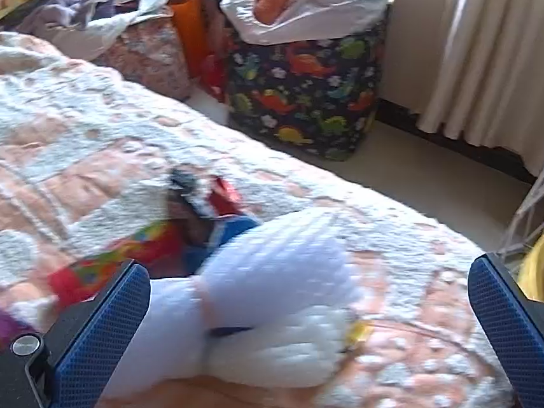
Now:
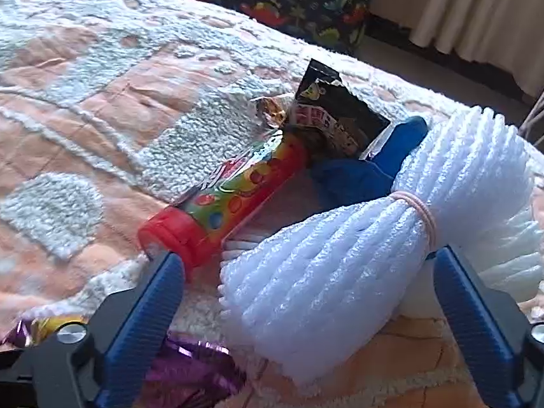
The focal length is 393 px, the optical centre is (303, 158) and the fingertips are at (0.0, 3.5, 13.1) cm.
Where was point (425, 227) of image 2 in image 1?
[202, 306]
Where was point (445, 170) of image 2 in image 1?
[233, 262]
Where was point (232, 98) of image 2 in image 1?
[152, 190]
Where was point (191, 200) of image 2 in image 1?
[81, 263]
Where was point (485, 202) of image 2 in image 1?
[268, 293]
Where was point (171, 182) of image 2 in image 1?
[87, 249]
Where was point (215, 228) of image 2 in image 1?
[90, 284]
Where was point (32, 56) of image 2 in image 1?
[20, 138]
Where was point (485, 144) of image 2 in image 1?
[286, 243]
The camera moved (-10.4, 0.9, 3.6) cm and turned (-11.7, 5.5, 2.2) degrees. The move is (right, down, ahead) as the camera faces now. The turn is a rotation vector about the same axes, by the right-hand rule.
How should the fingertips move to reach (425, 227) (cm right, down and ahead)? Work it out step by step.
Match in image 1: (202, 306)
Lens distortion: large, but it has little effect on this depth
Without the rotation = (202, 306) rotated by (11.7, -5.5, -2.2) degrees = (171, 227)
Shift in x = 171 − 425 = -254 px
Pixels from centre = 171 − 303 = -132 px
Depth = (focal length × move right − pixels from centre × move ahead) / shift = (393 × (-10.4) − (-132) × 3.6) / (-254) = (-4087.2 − (-475.2)) / (-254) = -3612 / (-254) = 14.2 cm
Right of the camera ≈ 4.7 cm
Down from the camera ≈ 2.6 cm
From the fingertips = (right, down, depth) − fingertips = (4.7, 2.6, 14.2) − (0.0, 3.5, 13.1) = (4.7, -0.9, 1.1) cm
Between the fingers? maybe
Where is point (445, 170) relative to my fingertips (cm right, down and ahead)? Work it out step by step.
Match in image 1: (233, 262)
Lens distortion: small
Without the rotation = (233, 262) rotated by (11.7, -5.5, -2.2) degrees = (199, 184)
Shift in x = 199 − 445 = -246 px
Pixels from centre = 199 − 303 = -104 px
Depth = (focal length × move right − pixels from centre × move ahead) / shift = (393 × (-10.4) − (-104) × 3.6) / (-246) = (-4087.2 − (-374.4)) / (-246) = -3712.8 / (-246) = 15.1 cm
Right of the camera ≈ 5.7 cm
Down from the camera ≈ 0.5 cm
From the fingertips = (right, down, depth) − fingertips = (5.7, 0.5, 15.1) − (0.0, 3.5, 13.1) = (5.7, -3.0, 2.0) cm
Between the fingers? no
